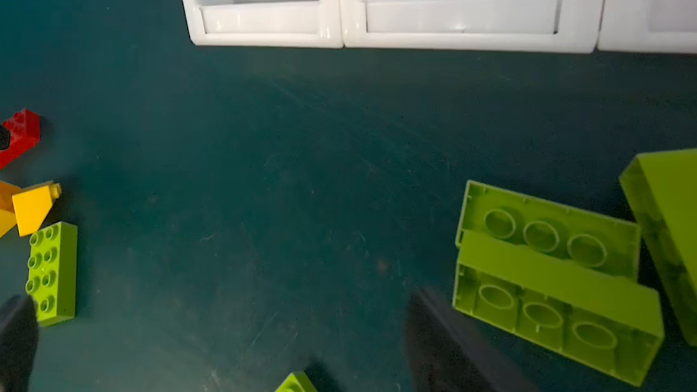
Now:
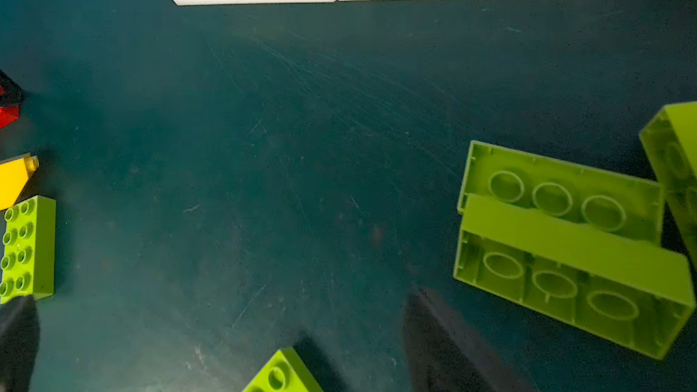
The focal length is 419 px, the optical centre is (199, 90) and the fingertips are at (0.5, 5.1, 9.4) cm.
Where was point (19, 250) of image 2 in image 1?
[43, 274]
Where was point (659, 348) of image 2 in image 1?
[636, 375]
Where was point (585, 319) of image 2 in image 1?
[571, 348]
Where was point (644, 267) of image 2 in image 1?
[621, 300]
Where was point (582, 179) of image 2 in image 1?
[568, 219]
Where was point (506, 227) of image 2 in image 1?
[499, 261]
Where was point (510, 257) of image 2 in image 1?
[503, 290]
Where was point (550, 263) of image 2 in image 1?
[539, 295]
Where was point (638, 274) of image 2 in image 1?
[615, 307]
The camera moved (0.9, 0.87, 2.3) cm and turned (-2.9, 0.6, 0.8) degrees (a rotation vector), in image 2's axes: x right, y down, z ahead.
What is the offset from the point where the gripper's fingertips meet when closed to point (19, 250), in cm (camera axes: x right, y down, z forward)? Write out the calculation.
In image 1: (43, 274)
Lens distortion: small
With the camera's turn undone = (43, 274) rotated by (2.9, -0.6, -0.8) degrees = (44, 252)
Parallax in x = 44 - 19 = 25 px
Pixels from centre = 44 - 199 = -155 px
Depth = (focal length × move right - pixels from centre × move ahead) / parallax = (419 × 0.9 - (-155) × 2.3) / 25 = (377.1 - (-356.5)) / 25 = 733.6 / 25 = 29.3 cm
Right of the camera ≈ -12.6 cm
Down from the camera ≈ 10.5 cm
Offset = (right, down, depth) - fingertips = (-12.6, 10.5, 29.3) - (0.5, 5.1, 9.4) = (-13.1, 5.4, 19.9) cm
Between the fingers? no
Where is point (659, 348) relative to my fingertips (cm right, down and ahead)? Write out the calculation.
In image 1: (636, 375)
Lens distortion: small
With the camera's turn undone = (636, 375) rotated by (2.9, -0.6, -0.8) degrees = (617, 336)
Parallax in x = 617 - 659 = -42 px
Pixels from centre = 617 - 199 = 418 px
Depth = (focal length × move right - pixels from centre × move ahead) / parallax = (419 × 0.9 - 418 × 2.3) / (-42) = (377.1 - 961.4) / (-42) = -584.3 / (-42) = 13.9 cm
Right of the camera ≈ 15.3 cm
Down from the camera ≈ 8.0 cm
Offset = (right, down, depth) - fingertips = (15.3, 8.0, 13.9) - (0.5, 5.1, 9.4) = (14.8, 2.9, 4.5) cm
Between the fingers? no
